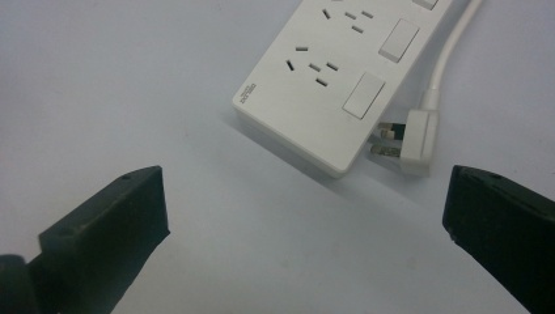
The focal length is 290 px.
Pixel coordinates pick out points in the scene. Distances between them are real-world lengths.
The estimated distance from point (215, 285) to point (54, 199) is 0.14 m.
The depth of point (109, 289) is 0.07 m.
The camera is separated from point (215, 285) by 0.19 m.
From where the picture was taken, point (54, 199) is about 0.21 m away.
